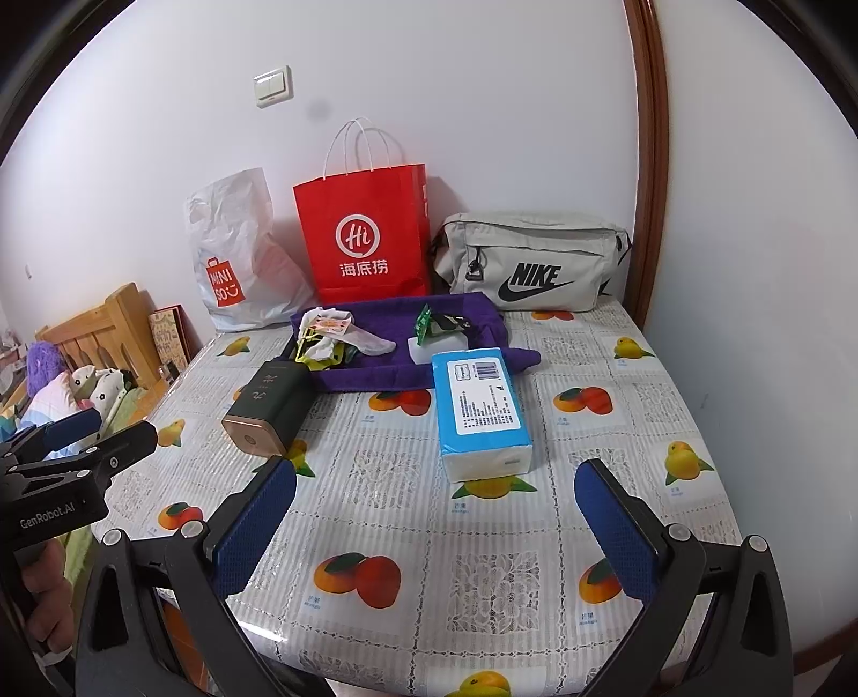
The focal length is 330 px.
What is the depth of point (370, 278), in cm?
61.2
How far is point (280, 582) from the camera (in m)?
0.242
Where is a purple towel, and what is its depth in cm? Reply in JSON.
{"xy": [391, 318], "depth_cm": 60.6}
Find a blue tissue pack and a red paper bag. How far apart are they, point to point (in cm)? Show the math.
Blue tissue pack: pixel (483, 436), depth ≈ 31.0 cm
Red paper bag: pixel (364, 223), depth ≈ 54.7 cm
Difference in the image plane ≈ 36.6 cm
Depth difference = 54.7 - 31.0 = 23.7 cm
Straight-line distance = sqrt(difference in the image plane^2 + depth difference^2) = sqrt(36.6^2 + 23.7^2) = 43.6 cm
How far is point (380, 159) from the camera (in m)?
0.579
